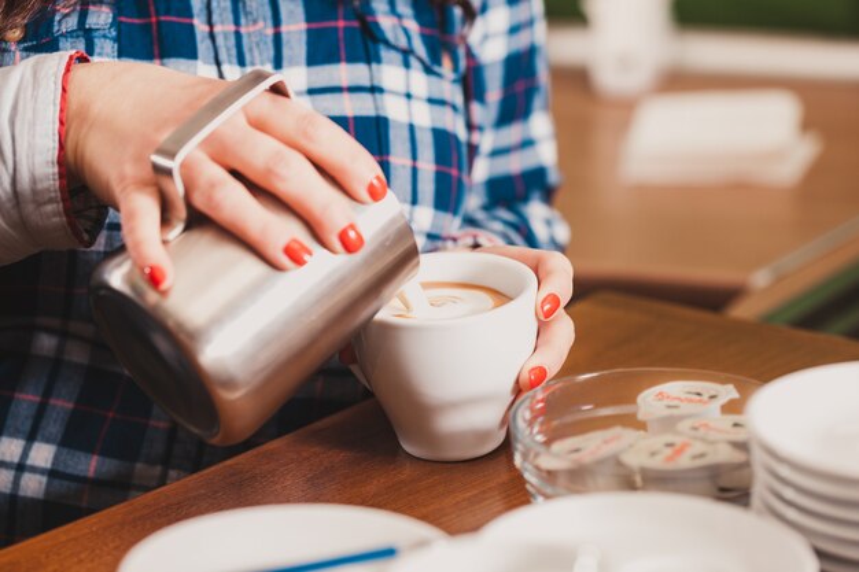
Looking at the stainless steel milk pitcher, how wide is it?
10.7 centimeters
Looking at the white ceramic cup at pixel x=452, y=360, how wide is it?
9.3 centimeters
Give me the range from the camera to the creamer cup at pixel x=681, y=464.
73.1 centimeters
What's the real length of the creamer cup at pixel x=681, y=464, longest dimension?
5.0 centimeters
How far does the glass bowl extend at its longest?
9.5 centimeters
